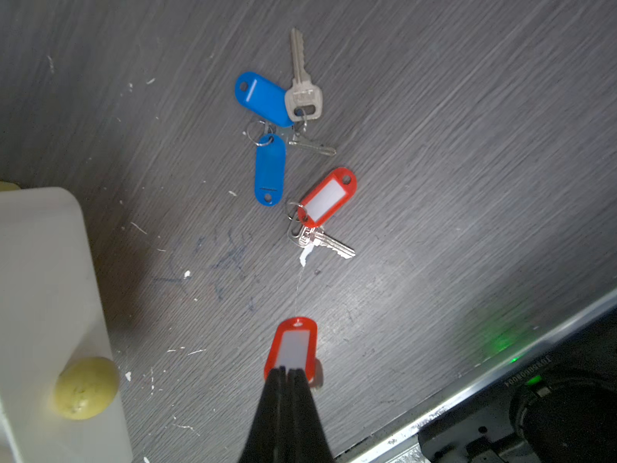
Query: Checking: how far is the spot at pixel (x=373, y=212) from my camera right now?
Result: 7.5 in
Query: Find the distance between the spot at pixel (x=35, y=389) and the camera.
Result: 4.6 in
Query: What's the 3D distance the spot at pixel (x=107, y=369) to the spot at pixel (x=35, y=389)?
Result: 1.2 in
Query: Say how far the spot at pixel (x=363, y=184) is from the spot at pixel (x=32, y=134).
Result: 11.2 in
